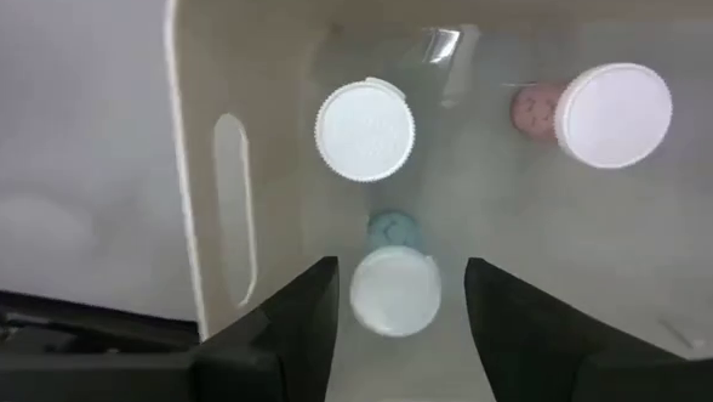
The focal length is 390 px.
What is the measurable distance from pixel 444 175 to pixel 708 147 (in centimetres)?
11.5

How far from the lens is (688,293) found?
0.181m

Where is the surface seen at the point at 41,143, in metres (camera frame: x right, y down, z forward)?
(-0.154, -0.028, 0.195)

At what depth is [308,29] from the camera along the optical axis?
164 mm

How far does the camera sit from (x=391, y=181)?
0.181 metres

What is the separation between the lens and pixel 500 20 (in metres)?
0.159

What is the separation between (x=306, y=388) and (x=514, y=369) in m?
0.041

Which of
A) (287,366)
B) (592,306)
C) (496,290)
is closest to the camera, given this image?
(287,366)

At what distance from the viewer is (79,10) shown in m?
0.177

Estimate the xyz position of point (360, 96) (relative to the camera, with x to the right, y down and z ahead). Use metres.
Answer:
(0.001, -0.030, 0.113)

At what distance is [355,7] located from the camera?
0.510 ft

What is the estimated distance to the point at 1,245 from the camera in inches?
8.30

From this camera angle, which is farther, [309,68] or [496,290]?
[309,68]

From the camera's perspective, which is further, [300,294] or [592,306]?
[592,306]

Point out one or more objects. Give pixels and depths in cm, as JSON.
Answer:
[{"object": "white-capped bottle", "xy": [394, 290], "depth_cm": 12.5}]

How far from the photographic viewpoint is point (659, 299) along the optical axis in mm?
183

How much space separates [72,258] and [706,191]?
31.1 cm

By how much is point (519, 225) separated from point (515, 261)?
0.72 inches
